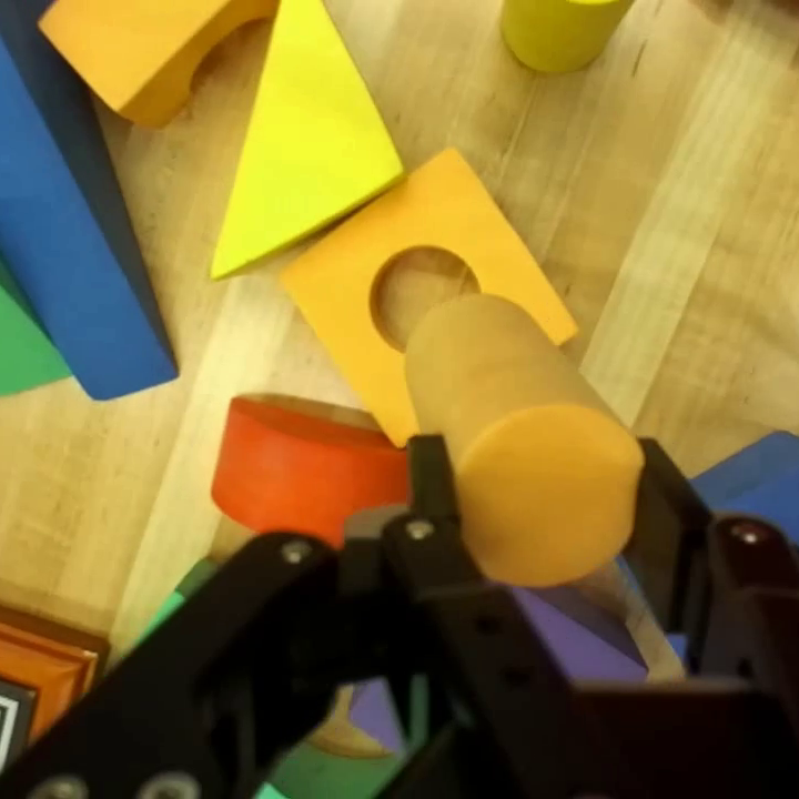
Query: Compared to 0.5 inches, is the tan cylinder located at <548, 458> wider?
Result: Yes.
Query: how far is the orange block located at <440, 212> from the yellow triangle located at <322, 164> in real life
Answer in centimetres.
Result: About 4.3 centimetres.
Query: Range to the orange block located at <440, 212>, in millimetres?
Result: Somewhere near 273 millimetres.
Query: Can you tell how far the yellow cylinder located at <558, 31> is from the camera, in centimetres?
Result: Roughly 23.8 centimetres.
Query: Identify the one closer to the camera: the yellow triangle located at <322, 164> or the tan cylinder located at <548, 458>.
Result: The nearer one is the tan cylinder.
